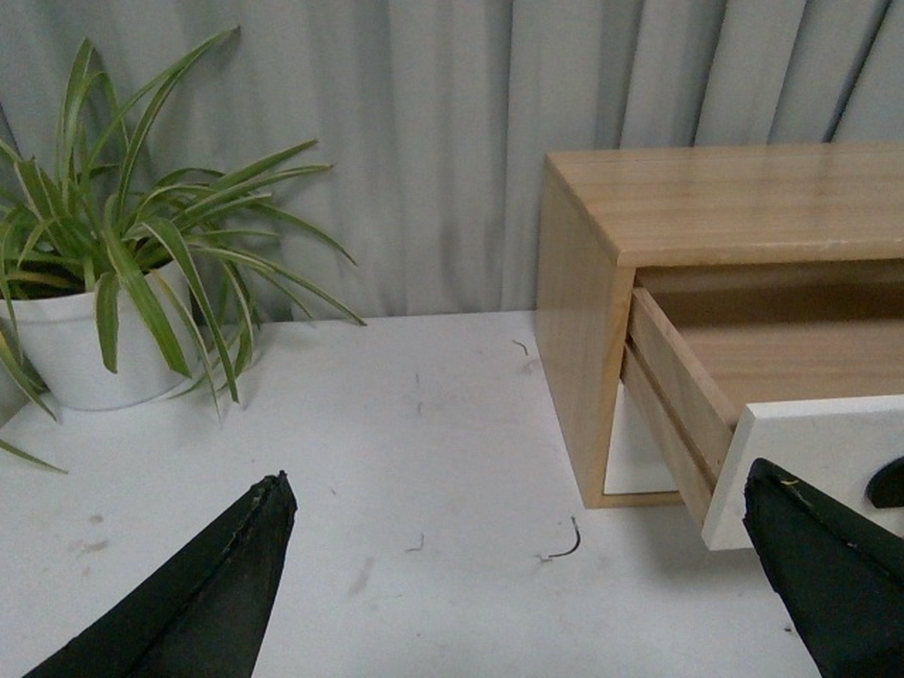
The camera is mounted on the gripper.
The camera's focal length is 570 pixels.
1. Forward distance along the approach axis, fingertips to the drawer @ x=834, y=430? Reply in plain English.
The along-axis distance from the fingertips to the drawer @ x=834, y=430 works out to 9.1 centimetres.
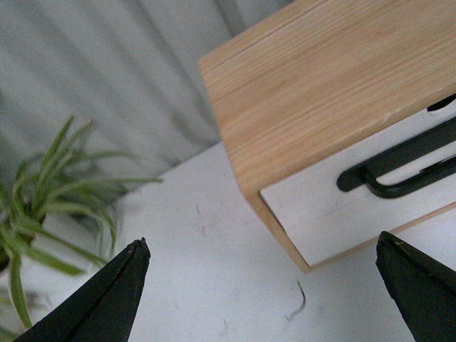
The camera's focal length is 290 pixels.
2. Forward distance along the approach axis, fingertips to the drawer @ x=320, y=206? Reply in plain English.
The along-axis distance from the fingertips to the drawer @ x=320, y=206 works out to 13.5 centimetres.
